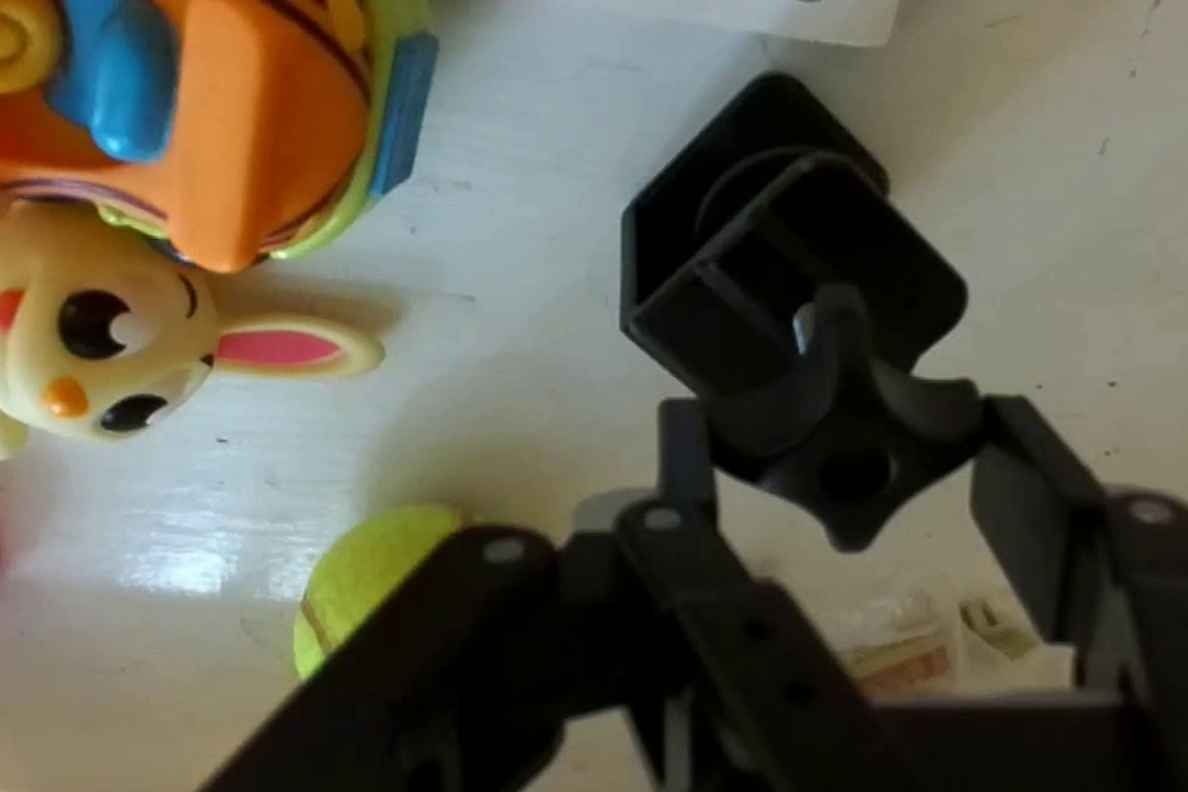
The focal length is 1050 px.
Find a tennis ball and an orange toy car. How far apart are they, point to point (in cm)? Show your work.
Tennis ball: pixel (370, 561), depth ~ 25.4 cm
Orange toy car: pixel (72, 29), depth ~ 18.5 cm
Gap across the image ~ 11.4 cm
Depth gap = 25.4 - 18.5 = 6.9 cm
Straight-line distance = sqrt(gap across the image**2 + depth gap**2) = sqrt(11.4**2 + 6.9**2) = 13.3 cm
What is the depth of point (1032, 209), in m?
0.262
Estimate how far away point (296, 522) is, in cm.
29.5
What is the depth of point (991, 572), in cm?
31.3
